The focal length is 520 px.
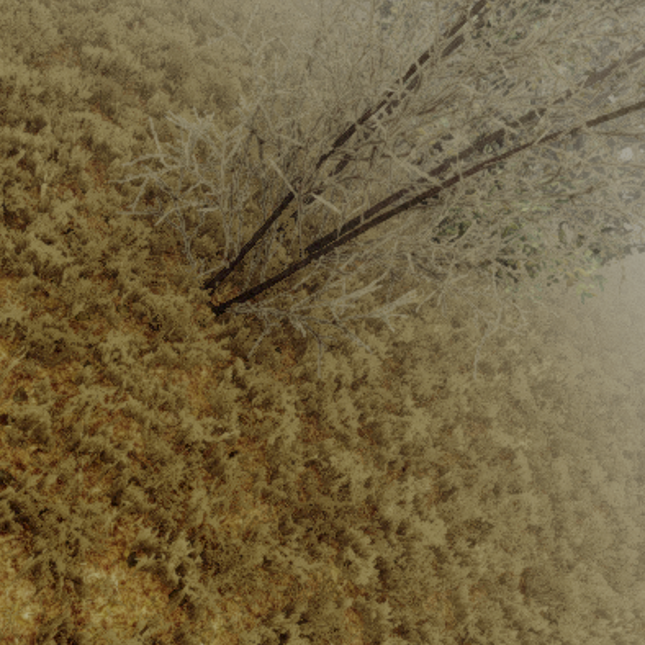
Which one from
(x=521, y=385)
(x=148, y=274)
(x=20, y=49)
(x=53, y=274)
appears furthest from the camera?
(x=521, y=385)

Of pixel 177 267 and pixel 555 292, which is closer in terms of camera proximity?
pixel 177 267

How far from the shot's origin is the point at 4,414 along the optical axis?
4.97 m

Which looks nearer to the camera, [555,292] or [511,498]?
[511,498]

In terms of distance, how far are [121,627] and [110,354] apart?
2478 mm

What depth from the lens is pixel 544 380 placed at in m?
11.3

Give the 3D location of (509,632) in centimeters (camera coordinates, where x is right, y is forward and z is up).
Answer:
(234, 689, -378)

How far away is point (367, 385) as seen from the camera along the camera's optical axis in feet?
25.3

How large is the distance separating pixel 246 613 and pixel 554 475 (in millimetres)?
6330

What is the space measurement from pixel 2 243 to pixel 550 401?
9588mm

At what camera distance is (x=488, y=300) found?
11.5 meters

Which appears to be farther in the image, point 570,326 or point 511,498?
point 570,326

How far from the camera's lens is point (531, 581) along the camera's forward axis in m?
7.86

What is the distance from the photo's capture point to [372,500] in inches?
272

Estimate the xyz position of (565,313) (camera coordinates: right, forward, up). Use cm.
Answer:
(653, 1388, 29)

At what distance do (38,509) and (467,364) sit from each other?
7.85 m

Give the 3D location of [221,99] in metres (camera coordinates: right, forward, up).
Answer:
(-1.95, 9.83, 4.38)

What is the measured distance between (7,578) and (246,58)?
425 inches

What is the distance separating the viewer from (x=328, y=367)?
7.17 metres

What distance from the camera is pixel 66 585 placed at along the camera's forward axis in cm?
464

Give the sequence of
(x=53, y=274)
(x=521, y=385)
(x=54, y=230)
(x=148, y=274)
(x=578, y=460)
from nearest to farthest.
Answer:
1. (x=53, y=274)
2. (x=54, y=230)
3. (x=148, y=274)
4. (x=521, y=385)
5. (x=578, y=460)

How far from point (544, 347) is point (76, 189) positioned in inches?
398

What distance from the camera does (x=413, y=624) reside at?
6.19 metres
